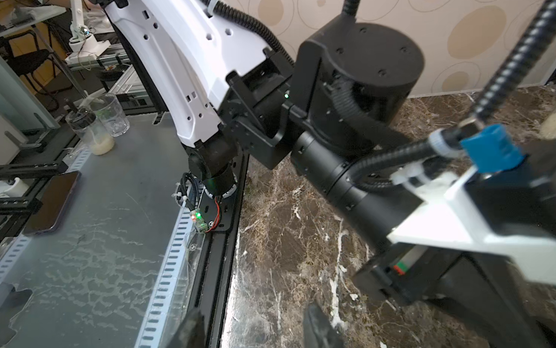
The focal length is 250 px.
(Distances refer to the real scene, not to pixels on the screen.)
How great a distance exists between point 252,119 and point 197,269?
30.4 centimetres

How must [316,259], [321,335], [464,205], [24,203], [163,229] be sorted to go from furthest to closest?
[24,203] → [163,229] → [316,259] → [464,205] → [321,335]

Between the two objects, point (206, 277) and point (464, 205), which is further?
point (206, 277)

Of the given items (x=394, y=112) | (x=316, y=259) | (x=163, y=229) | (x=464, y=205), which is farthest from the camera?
(x=163, y=229)

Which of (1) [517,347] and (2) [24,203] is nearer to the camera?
(1) [517,347]

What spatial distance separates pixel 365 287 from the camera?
195 mm

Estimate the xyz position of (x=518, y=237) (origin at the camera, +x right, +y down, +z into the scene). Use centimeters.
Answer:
(9.6, 2.4, 11.2)

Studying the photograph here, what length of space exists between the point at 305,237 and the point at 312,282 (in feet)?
0.237

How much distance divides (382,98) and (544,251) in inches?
3.53

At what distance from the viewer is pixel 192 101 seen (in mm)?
357

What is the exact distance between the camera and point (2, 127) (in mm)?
1907

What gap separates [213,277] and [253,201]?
155 millimetres

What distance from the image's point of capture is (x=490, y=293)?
0.163m

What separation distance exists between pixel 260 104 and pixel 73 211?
0.566 meters

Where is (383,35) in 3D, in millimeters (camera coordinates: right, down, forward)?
(62, -77, 158)

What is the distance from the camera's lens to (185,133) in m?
0.376

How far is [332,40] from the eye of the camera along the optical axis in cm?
15.3

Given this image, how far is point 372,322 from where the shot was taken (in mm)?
353

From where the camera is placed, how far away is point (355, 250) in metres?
0.419

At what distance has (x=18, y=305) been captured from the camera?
0.407 m

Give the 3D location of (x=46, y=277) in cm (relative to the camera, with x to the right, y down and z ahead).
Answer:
(-44.0, 18.4, 43.4)

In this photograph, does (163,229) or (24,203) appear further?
(24,203)

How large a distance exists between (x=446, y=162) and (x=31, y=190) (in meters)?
0.852
